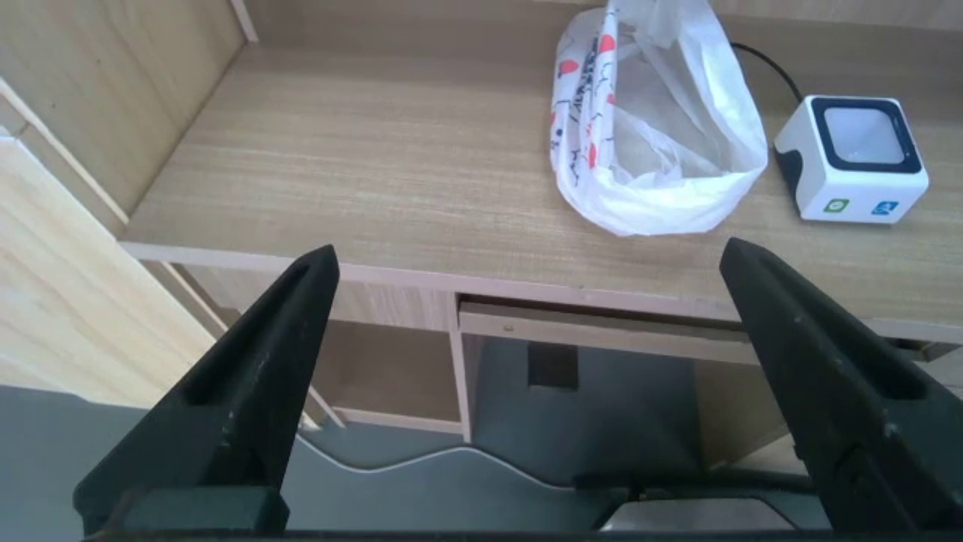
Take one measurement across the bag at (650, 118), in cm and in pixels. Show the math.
True size ~ 18.8 cm
Endpoints: (551, 118), (759, 118)
Apparent size = 759 - 551 = 208 px
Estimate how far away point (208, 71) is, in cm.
56.8
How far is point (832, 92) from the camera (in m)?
0.599
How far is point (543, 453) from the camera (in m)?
1.054
